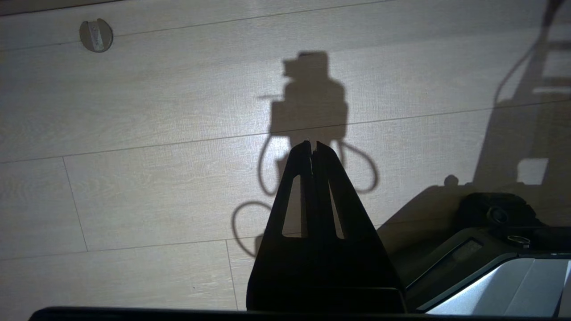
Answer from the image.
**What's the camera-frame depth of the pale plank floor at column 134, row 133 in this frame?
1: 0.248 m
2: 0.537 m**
2

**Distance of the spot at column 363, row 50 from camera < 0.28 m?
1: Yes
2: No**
2

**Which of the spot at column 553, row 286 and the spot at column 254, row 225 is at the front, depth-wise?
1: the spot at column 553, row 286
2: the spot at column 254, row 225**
1

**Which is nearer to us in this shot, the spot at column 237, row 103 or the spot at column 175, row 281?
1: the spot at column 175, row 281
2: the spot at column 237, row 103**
2

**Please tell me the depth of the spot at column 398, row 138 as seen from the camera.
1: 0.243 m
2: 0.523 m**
2

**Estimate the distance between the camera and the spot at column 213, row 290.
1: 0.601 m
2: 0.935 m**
1

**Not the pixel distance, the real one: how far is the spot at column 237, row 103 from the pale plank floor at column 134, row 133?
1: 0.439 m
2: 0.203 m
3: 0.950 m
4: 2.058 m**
2

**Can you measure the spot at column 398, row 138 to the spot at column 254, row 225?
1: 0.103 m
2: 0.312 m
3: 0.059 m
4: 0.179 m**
2

